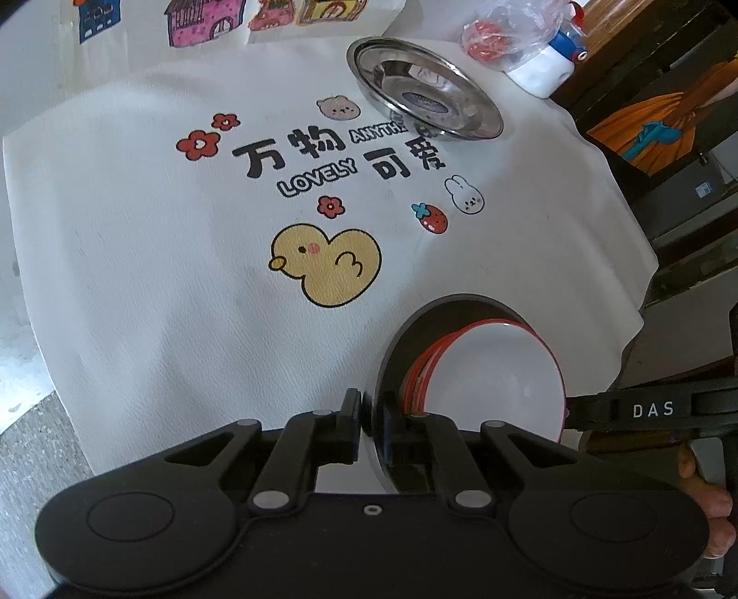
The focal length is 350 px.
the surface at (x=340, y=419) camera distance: 0.108 m
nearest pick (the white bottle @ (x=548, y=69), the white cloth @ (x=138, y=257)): the white cloth
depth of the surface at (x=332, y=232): 0.215 m
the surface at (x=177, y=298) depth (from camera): 0.165 m
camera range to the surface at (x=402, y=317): 0.216 m
